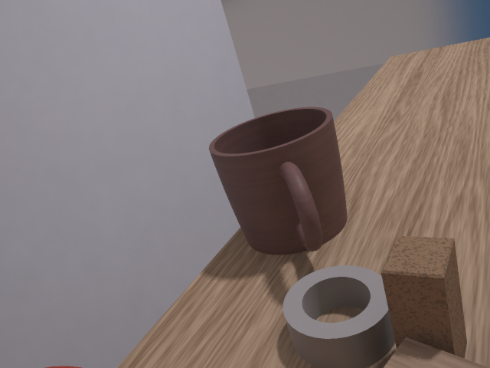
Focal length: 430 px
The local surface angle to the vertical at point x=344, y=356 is 0 degrees.
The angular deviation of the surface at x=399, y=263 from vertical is 90 degrees.
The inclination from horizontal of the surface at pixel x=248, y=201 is 86 degrees.
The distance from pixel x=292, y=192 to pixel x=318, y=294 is 5.3 centimeters.
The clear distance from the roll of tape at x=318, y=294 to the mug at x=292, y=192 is 1.3 centimeters.
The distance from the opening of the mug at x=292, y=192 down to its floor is 6.8 centimeters.
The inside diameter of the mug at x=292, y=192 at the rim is 7.7 centimeters.
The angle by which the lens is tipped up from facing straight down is 68 degrees.
